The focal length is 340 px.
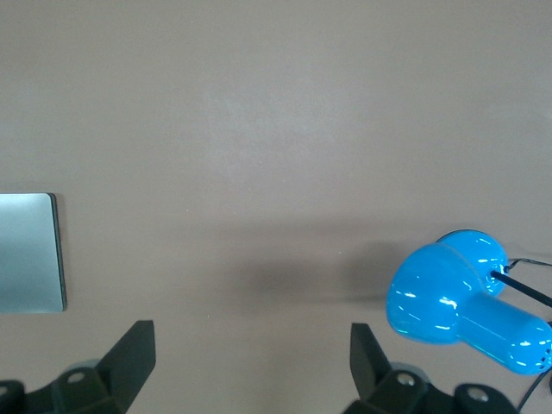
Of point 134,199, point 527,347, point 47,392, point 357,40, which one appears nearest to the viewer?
point 47,392

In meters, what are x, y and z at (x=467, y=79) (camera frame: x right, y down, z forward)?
(0.304, -0.207, 0.532)

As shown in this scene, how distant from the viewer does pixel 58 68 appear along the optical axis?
0.541 m

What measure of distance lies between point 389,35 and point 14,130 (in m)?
0.637

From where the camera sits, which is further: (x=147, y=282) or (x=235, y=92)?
(x=147, y=282)

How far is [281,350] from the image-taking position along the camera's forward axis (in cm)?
59.6

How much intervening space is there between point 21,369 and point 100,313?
189 millimetres

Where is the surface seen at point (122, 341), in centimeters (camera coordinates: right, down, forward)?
(-6.0, 5.1, 12.7)

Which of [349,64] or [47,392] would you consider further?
[349,64]

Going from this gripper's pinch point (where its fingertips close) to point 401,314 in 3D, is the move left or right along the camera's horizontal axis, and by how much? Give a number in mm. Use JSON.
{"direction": "right", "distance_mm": 142}

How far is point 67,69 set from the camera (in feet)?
1.774

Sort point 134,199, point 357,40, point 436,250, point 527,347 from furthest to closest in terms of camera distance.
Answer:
1. point 134,199
2. point 357,40
3. point 436,250
4. point 527,347

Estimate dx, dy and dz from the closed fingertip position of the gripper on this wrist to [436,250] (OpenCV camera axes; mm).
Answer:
(185, -13, 200)

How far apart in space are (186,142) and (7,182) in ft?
1.047

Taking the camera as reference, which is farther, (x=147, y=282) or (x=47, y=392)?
(x=147, y=282)

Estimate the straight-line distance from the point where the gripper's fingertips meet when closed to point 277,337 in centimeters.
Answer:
46.2

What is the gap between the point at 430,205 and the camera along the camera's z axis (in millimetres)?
559

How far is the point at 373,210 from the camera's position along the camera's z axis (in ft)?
1.843

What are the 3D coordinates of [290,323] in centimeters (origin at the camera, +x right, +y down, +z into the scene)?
(2.1, 20.3, 58.9)

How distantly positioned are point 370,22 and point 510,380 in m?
0.665

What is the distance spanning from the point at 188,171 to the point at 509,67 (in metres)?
0.545

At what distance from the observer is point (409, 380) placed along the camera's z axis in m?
0.102

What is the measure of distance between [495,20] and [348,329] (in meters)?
0.559

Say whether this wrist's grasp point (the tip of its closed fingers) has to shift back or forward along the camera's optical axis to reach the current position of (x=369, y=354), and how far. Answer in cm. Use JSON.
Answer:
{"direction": "back", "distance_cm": 4.5}

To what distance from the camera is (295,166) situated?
21.83 inches

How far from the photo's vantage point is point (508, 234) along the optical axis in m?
0.563

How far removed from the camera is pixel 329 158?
552 mm
